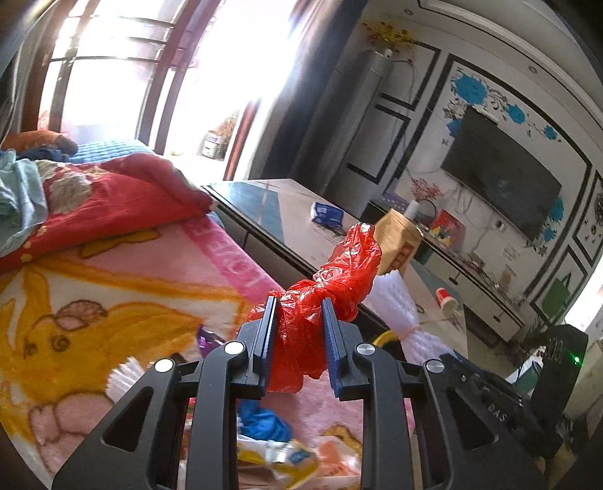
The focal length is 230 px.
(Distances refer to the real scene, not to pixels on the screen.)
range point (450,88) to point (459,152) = 0.72 metres.
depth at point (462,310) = 0.94 metres.
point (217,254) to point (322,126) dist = 1.99 metres.
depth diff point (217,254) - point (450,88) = -1.15 metres.
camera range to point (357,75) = 1.69 metres.
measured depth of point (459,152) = 1.65 metres.
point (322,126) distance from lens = 1.98 metres.
